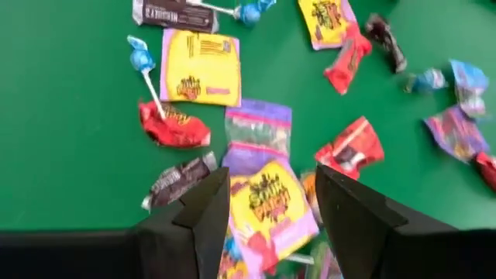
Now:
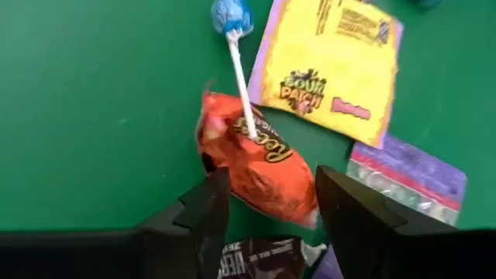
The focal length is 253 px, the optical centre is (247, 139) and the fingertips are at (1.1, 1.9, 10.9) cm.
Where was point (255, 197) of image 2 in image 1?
[176, 143]
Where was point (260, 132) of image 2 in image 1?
[170, 114]
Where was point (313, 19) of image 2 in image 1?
[186, 50]
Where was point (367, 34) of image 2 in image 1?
[217, 50]
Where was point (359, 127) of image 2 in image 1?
[225, 98]
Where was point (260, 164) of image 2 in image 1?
[175, 127]
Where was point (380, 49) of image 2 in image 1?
[227, 56]
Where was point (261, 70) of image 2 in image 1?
[164, 83]
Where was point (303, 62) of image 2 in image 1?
[186, 73]
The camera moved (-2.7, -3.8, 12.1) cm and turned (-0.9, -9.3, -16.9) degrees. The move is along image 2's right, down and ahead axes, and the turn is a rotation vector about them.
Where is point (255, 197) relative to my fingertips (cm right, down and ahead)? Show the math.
Match in image 1: (176, 143)
Lens distortion: small
With the camera's turn undone = (176, 143) rotated by (0.9, 9.3, 16.9) degrees = (221, 125)
Shift in y = 125 - 197 = -72 px
Pixels from centre = 125 - 139 = -14 px
Depth = (focal length · move down - pixels from centre · move ahead) / shift = (253 · (-3.8) - (-14) · 12.1) / (-72) = (-961.4 - (-169.4)) / (-72) = -792 / (-72) = 11.0 cm
Right of the camera = (x - centre x) · depth / focal length = (255 - 247) · 11.0 / 253 = 0.3 cm
Down from the camera = (y - centre y) · depth / focal length = (197 - 139) · 11.0 / 253 = 2.5 cm
Offset = (right, down, depth) - fingertips = (0.3, 2.5, 11.0) - (1.1, 1.9, 10.9) = (-0.8, 0.6, 0.1) cm
Between the fingers? yes
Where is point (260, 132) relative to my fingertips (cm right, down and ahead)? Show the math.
Match in image 1: (170, 114)
Lens distortion: small
With the camera's turn undone = (170, 114) rotated by (0.9, 9.3, 16.9) degrees = (223, 96)
Shift in x = 223 - 260 = -37 px
Pixels from centre = 223 - 247 = -24 px
Depth = (focal length · move right - pixels from centre · move ahead) / shift = (253 · (-2.7) - (-24) · 12.1) / (-37) = (-683.1 - (-290.4)) / (-37) = -392.7 / (-37) = 10.6 cm
Right of the camera = (x - centre x) · depth / focal length = (260 - 247) · 10.6 / 253 = 0.5 cm
Down from the camera = (y - centre y) · depth / focal length = (132 - 139) · 10.6 / 253 = -0.3 cm
Offset = (right, down, depth) - fingertips = (0.5, -0.3, 10.6) - (1.1, 1.9, 10.9) = (-0.6, -2.2, -0.3) cm
Between the fingers? no
